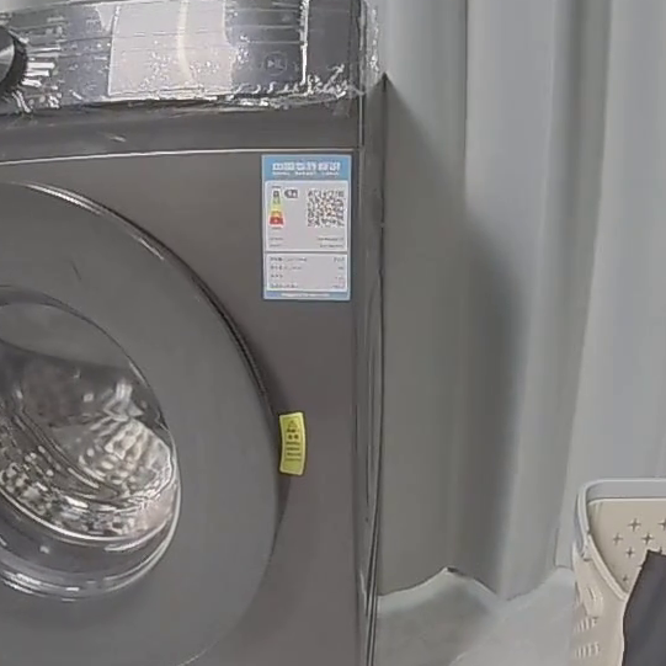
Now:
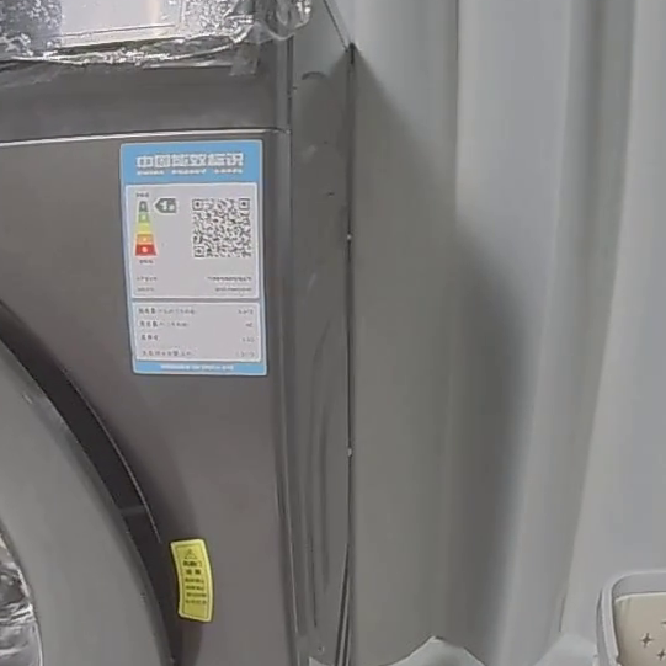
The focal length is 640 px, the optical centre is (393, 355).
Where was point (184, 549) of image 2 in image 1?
[288, 420]
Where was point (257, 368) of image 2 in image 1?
[345, 299]
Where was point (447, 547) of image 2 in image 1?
[457, 486]
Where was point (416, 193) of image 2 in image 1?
[433, 192]
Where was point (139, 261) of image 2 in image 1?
[272, 228]
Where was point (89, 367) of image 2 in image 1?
[234, 297]
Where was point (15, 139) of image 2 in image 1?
[189, 149]
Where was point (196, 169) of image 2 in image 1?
[310, 172]
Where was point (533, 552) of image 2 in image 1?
[529, 486]
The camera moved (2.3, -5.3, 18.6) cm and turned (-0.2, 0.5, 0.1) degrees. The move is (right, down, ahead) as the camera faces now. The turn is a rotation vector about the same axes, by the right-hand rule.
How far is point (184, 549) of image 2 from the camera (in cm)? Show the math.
Match in image 1: (288, 420)
Lens distortion: too large to triangulate
Depth ≈ 33.4 cm
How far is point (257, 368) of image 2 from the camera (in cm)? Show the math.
Match in image 1: (345, 299)
Lens distortion: small
With the camera's turn undone = (345, 299) rotated by (0.2, -0.5, -0.1) degrees = (339, 297)
Parallax in x = 339 − 257 = 82 px
Pixels from centre = 339 − 393 = -54 px
Depth = (focal length × move right − pixels from centre × move ahead) ÷ parallax = (640 × 2.3 − (-54) × 18.6) ÷ 82 = (1472 − (-1004.4)) ÷ 82 = 2476.4 ÷ 82 = 30.2 cm
